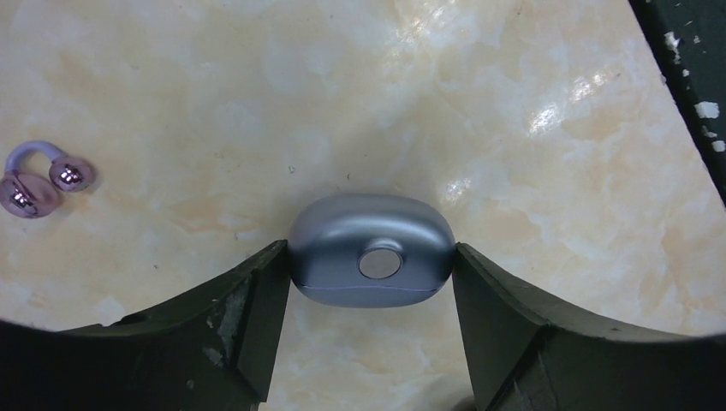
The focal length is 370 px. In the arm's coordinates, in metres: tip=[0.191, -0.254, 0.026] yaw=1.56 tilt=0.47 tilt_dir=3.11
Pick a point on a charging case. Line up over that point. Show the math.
Charging case: pixel (371, 246)
Going straight down, the gripper lands at: (369, 253)
Gap right in the picture: about 0.001 m
Gap up in the picture: about 0.014 m
Picture right, in the arm's axes = (cos(yaw), sin(yaw)) = (cos(1.56), sin(1.56)) = (0.011, 1.000)
Picture up, in the arm's axes = (-sin(yaw), cos(yaw)) = (-1.000, 0.011)
Move = gap right * picture right + gap up * picture up = 0.001 * (0.011, 1.000) + 0.014 * (-1.000, 0.011) = (-0.014, 0.001) m
Target = tip + move = (0.191, -0.254) + (-0.014, 0.001) = (0.177, -0.253) m
Length of the move = sqrt((-0.014)^2 + 0.001^2) = 0.014 m
Lined up before moving (within 0.02 m)? 0.014 < 0.02, so yes
